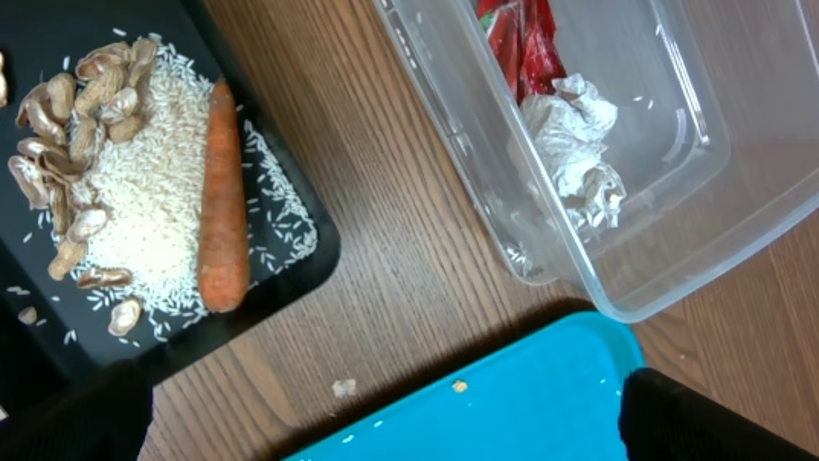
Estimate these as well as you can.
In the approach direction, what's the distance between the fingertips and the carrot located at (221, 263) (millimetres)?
153 millimetres.
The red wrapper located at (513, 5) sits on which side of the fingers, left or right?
Right.
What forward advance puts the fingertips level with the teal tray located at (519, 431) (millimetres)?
178 millimetres.
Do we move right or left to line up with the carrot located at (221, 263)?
Left.
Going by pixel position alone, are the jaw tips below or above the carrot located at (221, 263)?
Below.
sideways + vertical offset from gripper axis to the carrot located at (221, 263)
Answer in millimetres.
Left: 88 millimetres / down: 68 millimetres.
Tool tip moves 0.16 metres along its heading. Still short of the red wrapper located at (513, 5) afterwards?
Yes.
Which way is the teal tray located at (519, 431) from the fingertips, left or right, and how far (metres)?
Right: 0.094 metres.
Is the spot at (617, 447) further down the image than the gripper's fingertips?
Yes.
